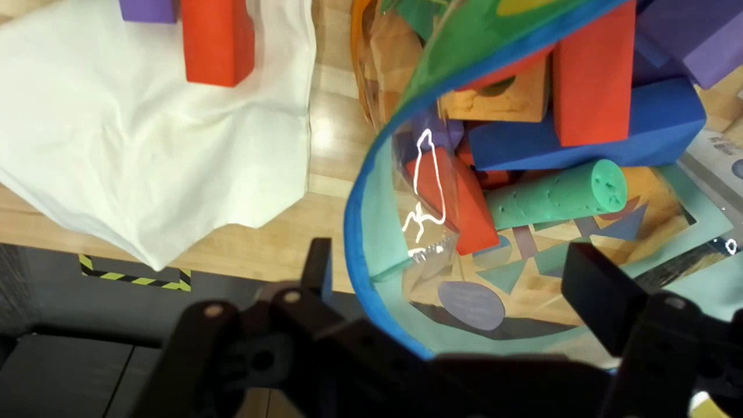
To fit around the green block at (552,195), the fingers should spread 4 centimeters.
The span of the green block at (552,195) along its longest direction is 11 centimeters.
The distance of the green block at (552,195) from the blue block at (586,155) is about 4 centimeters.
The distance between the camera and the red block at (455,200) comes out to 35 centimeters.
